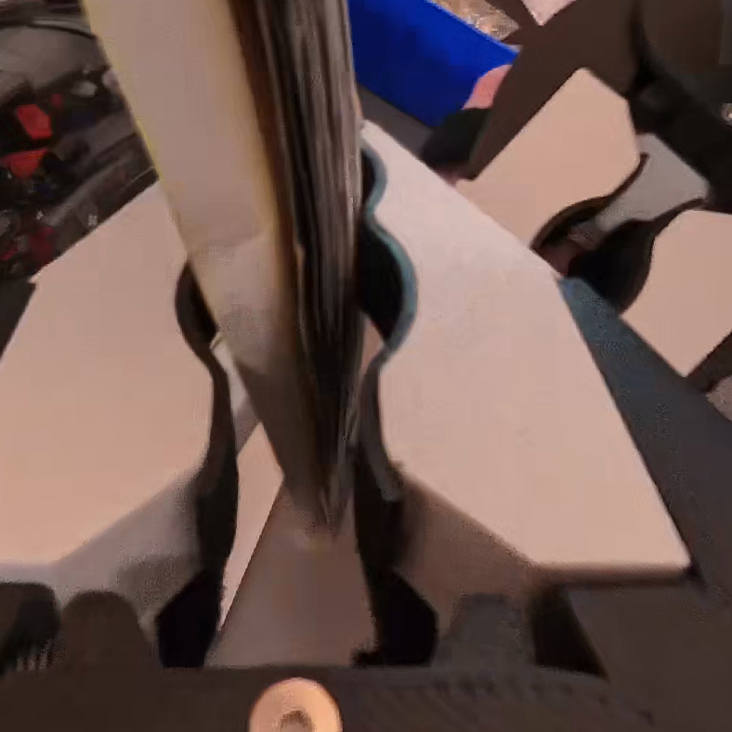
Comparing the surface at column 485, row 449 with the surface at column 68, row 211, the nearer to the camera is the surface at column 485, row 449.
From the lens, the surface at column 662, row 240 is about 169 millimeters away.
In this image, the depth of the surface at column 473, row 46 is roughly 442 millimeters.
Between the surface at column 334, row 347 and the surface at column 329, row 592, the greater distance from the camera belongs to the surface at column 329, row 592.
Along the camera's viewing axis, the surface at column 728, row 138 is 172 millimeters out.
